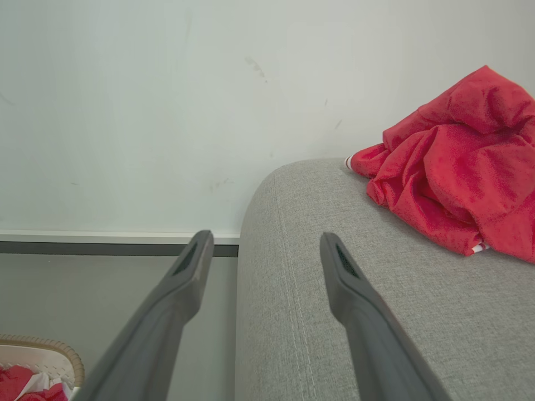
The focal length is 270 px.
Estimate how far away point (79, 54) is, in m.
0.409
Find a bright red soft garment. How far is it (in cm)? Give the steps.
Position in the image: (465, 181)
Opposite edges: (423, 105), (527, 260)
Apparent size = sqrt((527 - 423)^2 + (260 - 105)^2) = 187 px
True size: about 15.9 cm
Depth = focal length * true size / apparent size = 270 * 15.9 / 187 = 23.0 cm
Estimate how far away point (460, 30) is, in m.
0.425
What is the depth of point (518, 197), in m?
0.195
